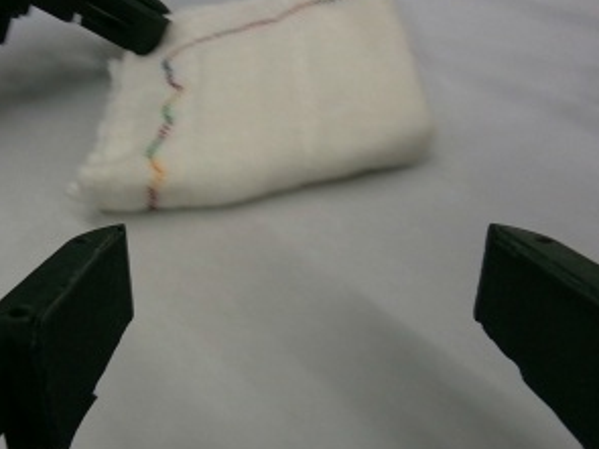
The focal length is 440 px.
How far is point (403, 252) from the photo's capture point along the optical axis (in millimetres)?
157

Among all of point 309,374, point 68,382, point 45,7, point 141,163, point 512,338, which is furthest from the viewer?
point 45,7

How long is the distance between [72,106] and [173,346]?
0.154 m

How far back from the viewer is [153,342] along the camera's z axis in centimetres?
14.8

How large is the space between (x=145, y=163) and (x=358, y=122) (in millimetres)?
85

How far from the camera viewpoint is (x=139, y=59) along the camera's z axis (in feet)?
0.711

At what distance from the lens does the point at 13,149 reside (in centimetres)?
21.3

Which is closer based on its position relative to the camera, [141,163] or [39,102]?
[141,163]

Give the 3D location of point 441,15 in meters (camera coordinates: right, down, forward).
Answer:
(0.073, -0.108, 0.232)

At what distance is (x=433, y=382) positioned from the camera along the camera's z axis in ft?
0.435

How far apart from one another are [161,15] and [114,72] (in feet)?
0.123

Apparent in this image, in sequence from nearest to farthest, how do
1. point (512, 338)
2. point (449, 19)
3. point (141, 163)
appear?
point (512, 338)
point (141, 163)
point (449, 19)

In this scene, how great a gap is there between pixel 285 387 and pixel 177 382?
0.035 meters

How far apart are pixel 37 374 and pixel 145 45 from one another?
0.196 metres

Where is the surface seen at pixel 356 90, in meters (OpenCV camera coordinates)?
(0.023, -0.054, 0.180)

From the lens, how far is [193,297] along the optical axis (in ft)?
0.511

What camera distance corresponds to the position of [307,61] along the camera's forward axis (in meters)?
0.194

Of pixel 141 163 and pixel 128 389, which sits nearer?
pixel 128 389

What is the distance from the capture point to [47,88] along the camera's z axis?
239 millimetres

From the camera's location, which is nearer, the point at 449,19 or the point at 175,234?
the point at 175,234

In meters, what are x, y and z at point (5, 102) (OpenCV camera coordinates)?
(-0.168, -0.070, 0.237)

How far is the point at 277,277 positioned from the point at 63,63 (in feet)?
0.654

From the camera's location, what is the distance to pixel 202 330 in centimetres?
14.9
